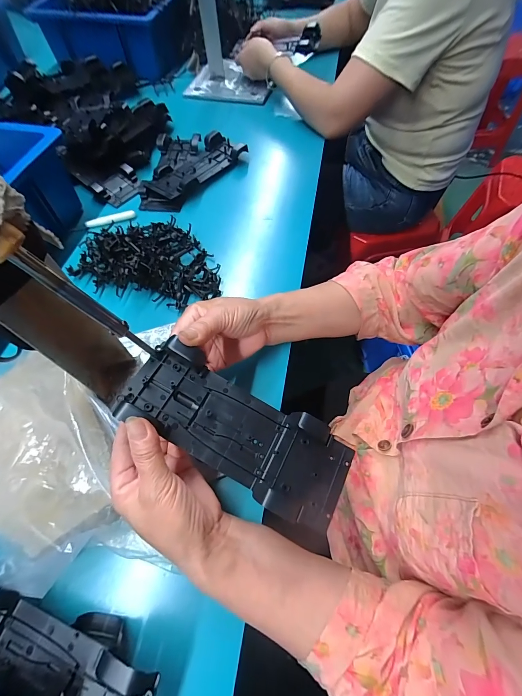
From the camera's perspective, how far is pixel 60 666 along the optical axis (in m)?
0.20

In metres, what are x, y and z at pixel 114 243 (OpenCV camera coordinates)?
(-0.199, -0.139, 0.399)

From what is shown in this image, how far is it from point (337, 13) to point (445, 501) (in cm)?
100.6

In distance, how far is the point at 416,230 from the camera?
851mm

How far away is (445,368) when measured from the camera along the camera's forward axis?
28.0 centimetres

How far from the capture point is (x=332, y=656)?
0.697 feet

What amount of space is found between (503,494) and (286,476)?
143 mm

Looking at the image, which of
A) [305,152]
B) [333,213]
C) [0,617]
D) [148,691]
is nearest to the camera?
[148,691]

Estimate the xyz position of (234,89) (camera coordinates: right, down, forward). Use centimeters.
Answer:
(-6.4, -59.5, 70.4)

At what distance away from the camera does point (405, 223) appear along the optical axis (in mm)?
813

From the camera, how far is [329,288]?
0.36m

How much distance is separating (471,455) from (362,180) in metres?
0.76

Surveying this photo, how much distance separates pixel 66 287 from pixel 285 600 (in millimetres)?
276

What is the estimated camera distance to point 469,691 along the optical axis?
0.17 metres

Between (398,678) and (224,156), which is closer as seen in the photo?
(398,678)

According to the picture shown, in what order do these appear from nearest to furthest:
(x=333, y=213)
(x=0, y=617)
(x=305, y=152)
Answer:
(x=0, y=617)
(x=305, y=152)
(x=333, y=213)

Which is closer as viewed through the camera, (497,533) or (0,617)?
(497,533)

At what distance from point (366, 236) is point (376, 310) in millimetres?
590

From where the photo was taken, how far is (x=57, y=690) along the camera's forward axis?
19.6 cm

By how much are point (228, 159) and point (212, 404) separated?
0.49m

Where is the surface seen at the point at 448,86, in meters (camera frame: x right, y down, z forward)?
(0.332, -0.466, 0.557)

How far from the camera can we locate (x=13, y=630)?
8.57 inches

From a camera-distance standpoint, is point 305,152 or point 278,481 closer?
point 278,481
